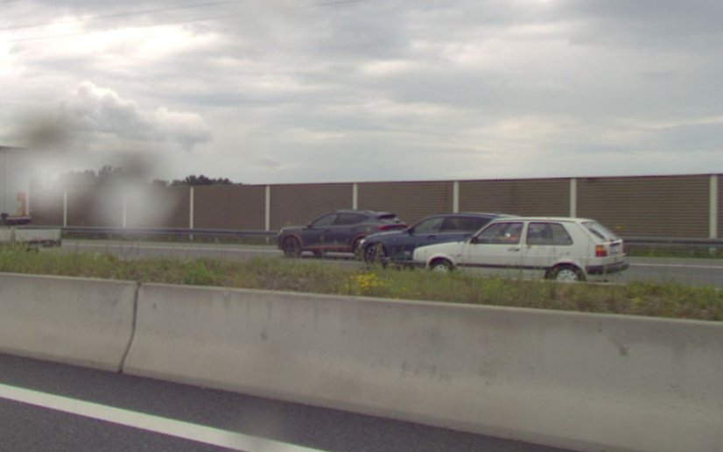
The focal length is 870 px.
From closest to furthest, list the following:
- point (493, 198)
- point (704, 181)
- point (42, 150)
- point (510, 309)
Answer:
point (510, 309), point (42, 150), point (704, 181), point (493, 198)

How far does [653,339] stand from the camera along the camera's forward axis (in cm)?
557

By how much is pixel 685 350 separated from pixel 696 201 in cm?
3159

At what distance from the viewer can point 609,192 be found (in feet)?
121

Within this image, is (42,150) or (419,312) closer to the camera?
(419,312)

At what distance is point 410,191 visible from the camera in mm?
41000

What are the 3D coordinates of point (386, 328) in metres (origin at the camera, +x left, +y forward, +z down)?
(-0.15, 6.43, 0.72)

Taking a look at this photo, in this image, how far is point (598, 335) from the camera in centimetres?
574

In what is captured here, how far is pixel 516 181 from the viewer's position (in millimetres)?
38638

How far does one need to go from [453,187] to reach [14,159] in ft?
62.7

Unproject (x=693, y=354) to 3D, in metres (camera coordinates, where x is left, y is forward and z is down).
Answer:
(-1.85, 5.45, 0.71)

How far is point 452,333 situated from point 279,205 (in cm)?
3836

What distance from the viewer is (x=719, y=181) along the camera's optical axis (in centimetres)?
3495

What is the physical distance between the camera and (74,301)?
27.0 ft

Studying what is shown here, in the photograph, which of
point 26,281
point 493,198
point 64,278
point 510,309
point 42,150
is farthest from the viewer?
point 493,198

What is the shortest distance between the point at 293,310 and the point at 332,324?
366mm

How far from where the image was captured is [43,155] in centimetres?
3255

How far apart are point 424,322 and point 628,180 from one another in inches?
1251

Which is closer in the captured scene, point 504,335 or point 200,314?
point 504,335

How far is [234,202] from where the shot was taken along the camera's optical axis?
149 feet

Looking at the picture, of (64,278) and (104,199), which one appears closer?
(64,278)

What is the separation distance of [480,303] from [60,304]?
416cm

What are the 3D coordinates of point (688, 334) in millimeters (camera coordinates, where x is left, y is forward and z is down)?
(-1833, 5501, 601)
